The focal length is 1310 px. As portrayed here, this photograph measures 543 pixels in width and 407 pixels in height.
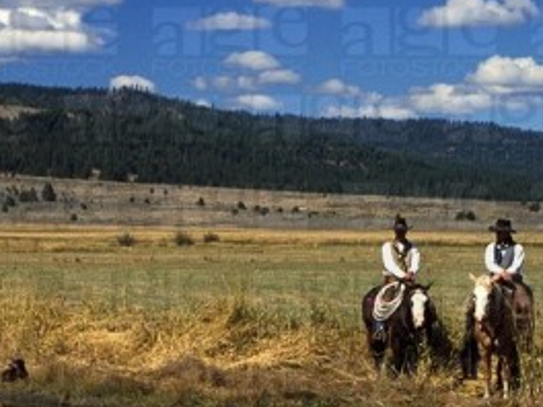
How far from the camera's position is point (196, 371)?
21.9 metres

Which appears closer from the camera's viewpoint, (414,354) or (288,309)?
(414,354)

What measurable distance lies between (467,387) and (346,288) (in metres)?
24.7

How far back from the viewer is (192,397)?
21097 mm

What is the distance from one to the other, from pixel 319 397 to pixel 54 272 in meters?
31.5

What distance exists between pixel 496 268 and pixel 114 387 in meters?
6.96

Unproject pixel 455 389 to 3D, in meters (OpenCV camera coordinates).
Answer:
(2.72, 2.77, 19.73)

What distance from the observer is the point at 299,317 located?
1143 inches

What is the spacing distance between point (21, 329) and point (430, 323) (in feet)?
30.5

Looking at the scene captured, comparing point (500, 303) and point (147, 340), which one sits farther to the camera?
point (147, 340)

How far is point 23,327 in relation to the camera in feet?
85.5

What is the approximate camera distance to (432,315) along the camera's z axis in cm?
2043

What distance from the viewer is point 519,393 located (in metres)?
18.8

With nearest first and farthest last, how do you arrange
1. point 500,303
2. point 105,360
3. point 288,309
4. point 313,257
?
point 500,303, point 105,360, point 288,309, point 313,257

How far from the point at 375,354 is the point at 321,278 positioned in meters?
29.3

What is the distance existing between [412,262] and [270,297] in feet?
58.1

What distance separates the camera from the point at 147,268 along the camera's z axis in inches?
2156

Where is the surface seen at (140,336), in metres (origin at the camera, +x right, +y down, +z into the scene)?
(-2.41, 2.46, 24.14)

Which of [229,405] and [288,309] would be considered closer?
[229,405]

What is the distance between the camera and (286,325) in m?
24.2

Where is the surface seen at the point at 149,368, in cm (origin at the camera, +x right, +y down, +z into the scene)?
(-211, 286, 2249)

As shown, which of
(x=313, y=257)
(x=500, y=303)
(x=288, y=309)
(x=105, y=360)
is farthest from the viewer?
(x=313, y=257)

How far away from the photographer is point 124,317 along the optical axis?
26012mm
